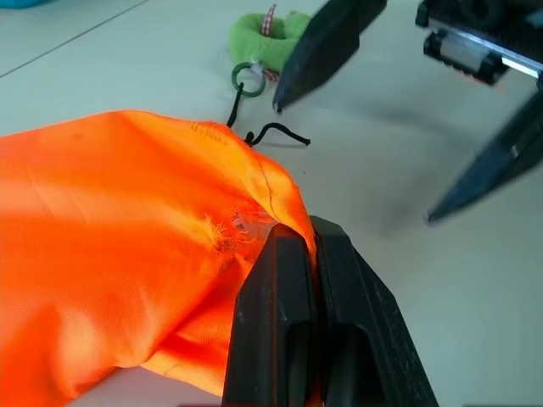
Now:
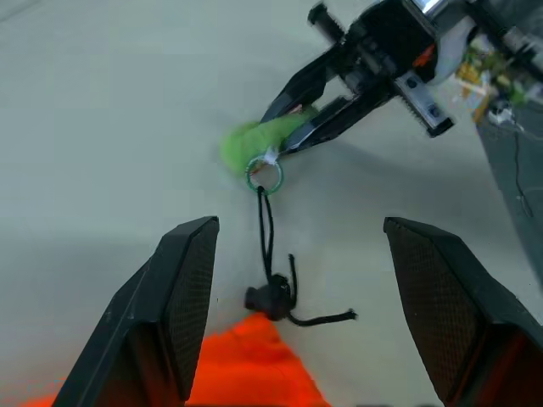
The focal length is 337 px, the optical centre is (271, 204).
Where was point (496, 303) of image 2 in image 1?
on the gripper
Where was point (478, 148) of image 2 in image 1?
out of view
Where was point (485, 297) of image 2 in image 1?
on the gripper
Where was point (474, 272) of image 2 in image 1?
on the gripper
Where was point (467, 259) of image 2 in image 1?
on the gripper
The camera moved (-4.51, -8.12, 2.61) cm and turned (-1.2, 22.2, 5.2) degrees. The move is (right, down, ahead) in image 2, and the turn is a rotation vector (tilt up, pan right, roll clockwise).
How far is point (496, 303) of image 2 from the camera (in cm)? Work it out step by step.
In image 1: it moves with the camera, so can't triangulate
Estimated depth ≈ 6.1 cm
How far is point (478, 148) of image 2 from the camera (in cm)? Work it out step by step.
In image 1: out of view, so can't triangulate
Estimated depth ≈ 30.3 cm
